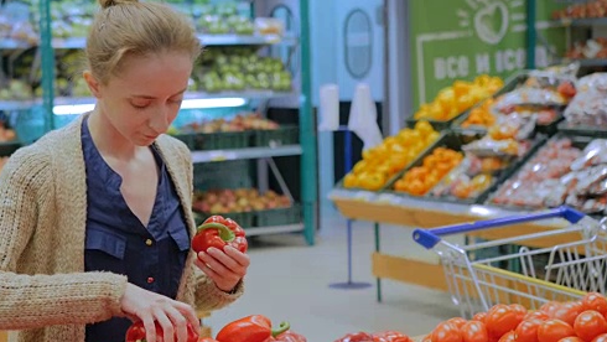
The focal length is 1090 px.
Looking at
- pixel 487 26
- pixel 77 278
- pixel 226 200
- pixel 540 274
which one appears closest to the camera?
pixel 77 278

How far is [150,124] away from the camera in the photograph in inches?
83.3

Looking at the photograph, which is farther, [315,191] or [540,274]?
[315,191]

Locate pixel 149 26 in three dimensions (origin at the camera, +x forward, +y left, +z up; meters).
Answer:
(2.10, 0.30, 0.28)

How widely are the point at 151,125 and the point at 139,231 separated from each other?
0.30 m

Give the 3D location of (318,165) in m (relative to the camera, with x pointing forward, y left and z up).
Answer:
(11.20, -0.16, 0.06)

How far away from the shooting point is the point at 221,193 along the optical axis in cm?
897

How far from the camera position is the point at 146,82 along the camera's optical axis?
2088mm

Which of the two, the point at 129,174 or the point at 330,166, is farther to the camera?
the point at 330,166

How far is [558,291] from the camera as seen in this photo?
3.39m

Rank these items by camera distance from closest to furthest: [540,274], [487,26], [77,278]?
[77,278] → [540,274] → [487,26]

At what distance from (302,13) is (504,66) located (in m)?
3.41

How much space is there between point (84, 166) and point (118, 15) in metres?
0.34

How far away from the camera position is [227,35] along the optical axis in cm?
875

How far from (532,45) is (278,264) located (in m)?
4.93

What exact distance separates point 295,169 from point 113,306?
7.97 metres

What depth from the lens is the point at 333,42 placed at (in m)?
11.2

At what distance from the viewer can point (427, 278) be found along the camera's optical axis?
6.35 meters

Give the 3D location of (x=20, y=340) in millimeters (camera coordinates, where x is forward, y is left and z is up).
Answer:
(2314, 603, -360)

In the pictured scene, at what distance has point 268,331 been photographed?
2.05 m

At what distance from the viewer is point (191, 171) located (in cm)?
256

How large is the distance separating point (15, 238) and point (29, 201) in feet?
0.27

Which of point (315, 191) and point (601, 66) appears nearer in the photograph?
point (315, 191)
